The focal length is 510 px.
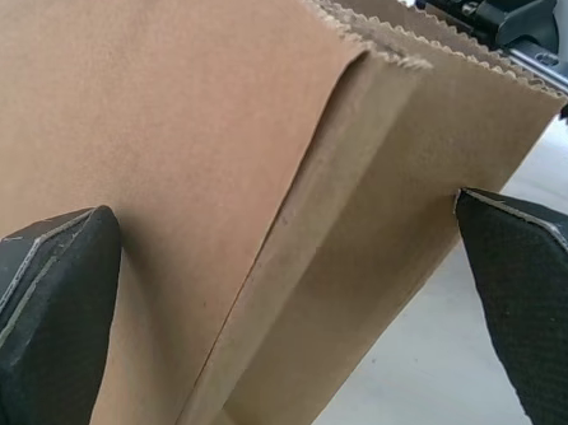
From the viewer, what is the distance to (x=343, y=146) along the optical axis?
6.6 centimetres

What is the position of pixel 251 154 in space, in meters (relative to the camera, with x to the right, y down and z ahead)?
(-0.005, -0.009, 0.074)

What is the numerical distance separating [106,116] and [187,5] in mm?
28

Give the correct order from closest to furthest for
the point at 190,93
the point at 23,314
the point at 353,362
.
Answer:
the point at 23,314 < the point at 190,93 < the point at 353,362

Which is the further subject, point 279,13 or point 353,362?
point 353,362

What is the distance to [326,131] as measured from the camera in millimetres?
66

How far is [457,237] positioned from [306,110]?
2.37 inches

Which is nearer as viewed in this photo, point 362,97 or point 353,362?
point 362,97

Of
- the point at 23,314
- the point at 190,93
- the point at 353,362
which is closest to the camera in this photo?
the point at 23,314

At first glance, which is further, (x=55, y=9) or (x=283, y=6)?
(x=55, y=9)

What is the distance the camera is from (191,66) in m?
0.08

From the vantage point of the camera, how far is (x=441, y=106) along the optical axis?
0.09 metres

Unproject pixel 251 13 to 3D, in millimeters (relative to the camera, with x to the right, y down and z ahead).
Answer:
(-5, -30, 73)

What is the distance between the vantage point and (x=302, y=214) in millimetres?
70

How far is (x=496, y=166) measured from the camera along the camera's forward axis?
10.5cm

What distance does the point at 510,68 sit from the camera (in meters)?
0.10

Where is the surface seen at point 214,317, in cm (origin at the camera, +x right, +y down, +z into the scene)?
(-1.1, 1.7, 8.0)

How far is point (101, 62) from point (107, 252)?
1.54 inches

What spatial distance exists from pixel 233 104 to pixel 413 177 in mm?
38

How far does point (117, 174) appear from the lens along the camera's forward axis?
0.09m

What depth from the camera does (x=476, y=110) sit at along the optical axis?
9.3cm

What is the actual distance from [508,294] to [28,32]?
0.361ft

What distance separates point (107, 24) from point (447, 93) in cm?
6.4
